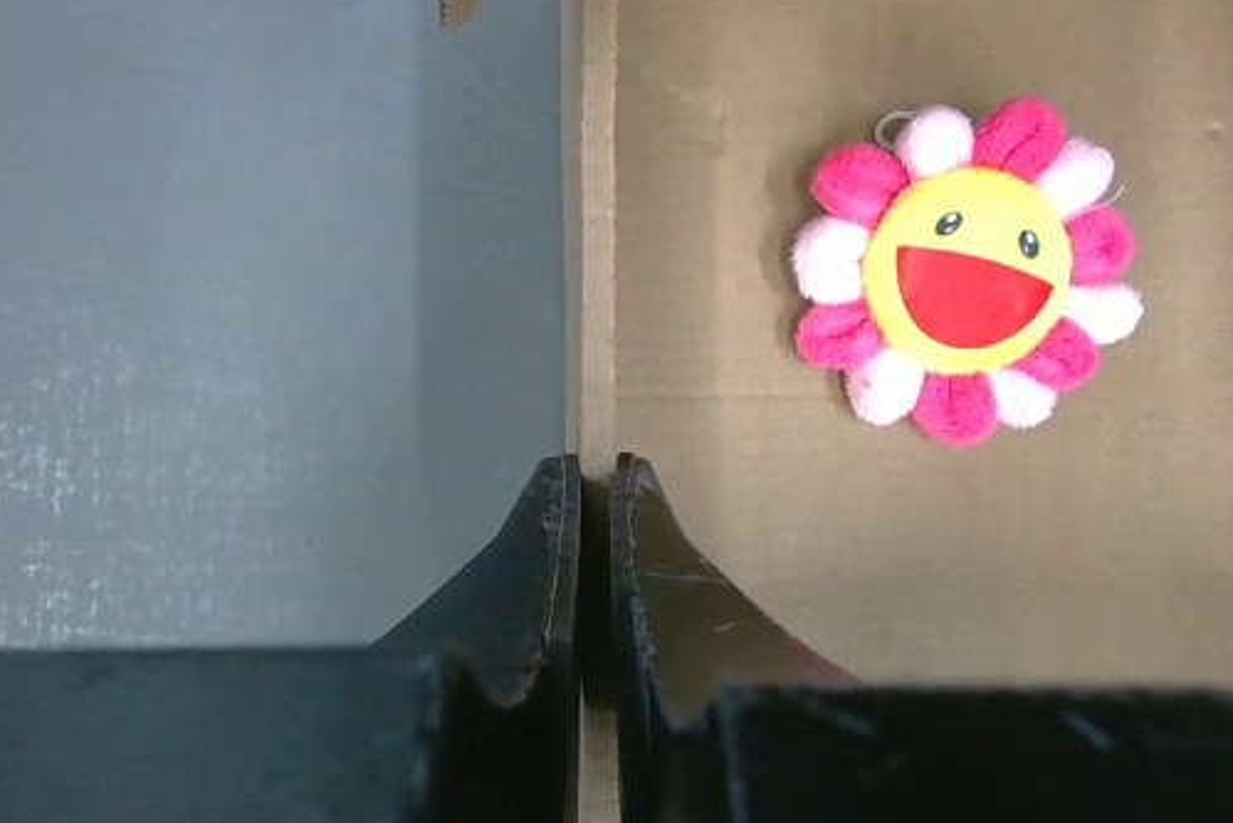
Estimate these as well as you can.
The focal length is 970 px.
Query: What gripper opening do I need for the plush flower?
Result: 6.8 centimetres
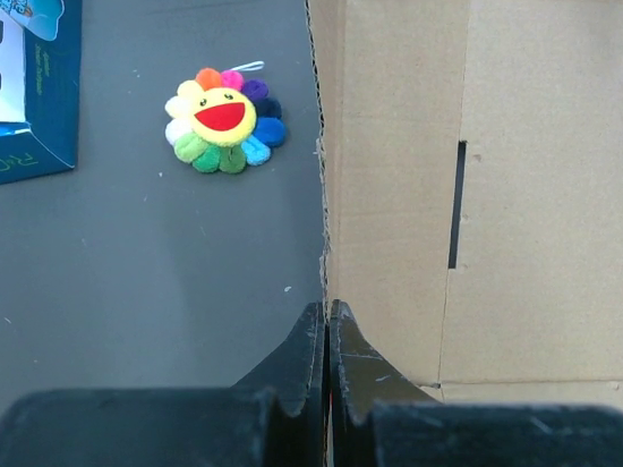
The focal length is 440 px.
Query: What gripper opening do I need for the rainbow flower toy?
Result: 6.8 centimetres
